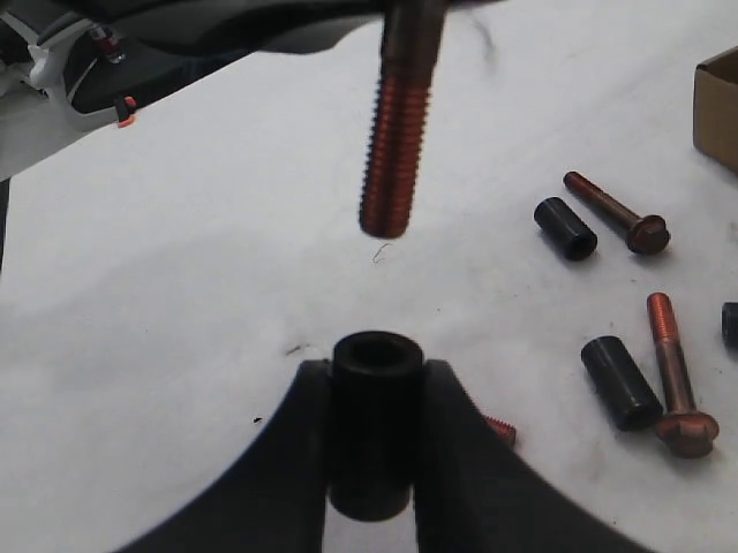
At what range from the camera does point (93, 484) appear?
27.7cm

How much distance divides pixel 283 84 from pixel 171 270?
0.776 feet

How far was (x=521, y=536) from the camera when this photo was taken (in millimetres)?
62

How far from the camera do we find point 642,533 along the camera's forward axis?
196mm

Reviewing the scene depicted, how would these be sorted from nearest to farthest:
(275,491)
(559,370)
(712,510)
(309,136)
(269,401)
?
(275,491)
(712,510)
(559,370)
(269,401)
(309,136)

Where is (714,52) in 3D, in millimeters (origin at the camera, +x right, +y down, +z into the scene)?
(224, -132, 376)

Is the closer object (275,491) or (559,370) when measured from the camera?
(275,491)

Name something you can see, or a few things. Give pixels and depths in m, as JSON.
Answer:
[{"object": "upright black sleeve", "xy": [376, 417], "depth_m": 0.101}]

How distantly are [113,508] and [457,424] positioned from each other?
239 mm

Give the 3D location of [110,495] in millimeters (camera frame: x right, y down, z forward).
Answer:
(-126, 116, 270)

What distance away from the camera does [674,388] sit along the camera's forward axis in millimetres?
216

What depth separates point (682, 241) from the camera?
0.278 metres

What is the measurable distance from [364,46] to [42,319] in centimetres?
36.0

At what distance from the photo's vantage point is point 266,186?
0.422 metres

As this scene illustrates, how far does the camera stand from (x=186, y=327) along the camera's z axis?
1.106 ft

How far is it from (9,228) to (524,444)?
1.545 feet

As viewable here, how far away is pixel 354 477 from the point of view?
0.105 meters

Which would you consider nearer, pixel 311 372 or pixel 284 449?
pixel 284 449
